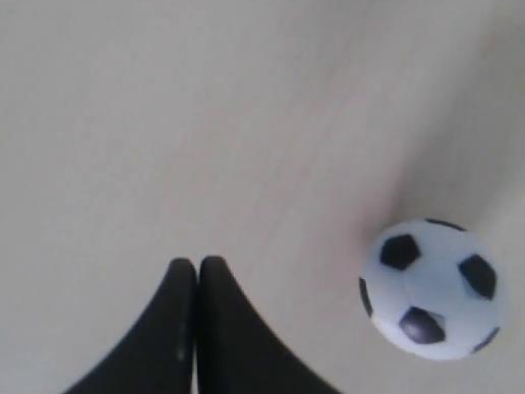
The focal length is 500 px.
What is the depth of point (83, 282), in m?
0.148
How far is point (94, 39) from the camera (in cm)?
13.4
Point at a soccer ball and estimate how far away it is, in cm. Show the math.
Position in the image: (432, 290)
Opposite edges: (413, 352), (455, 226)
Size in the image = sqrt((455 - 413)**2 + (352 - 226)**2) = 133 px
True size ~ 3.3 cm
Depth = focal length * true size / size in the image = 500 * 3.3 / 133 = 12.4 cm
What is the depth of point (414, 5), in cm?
13.2
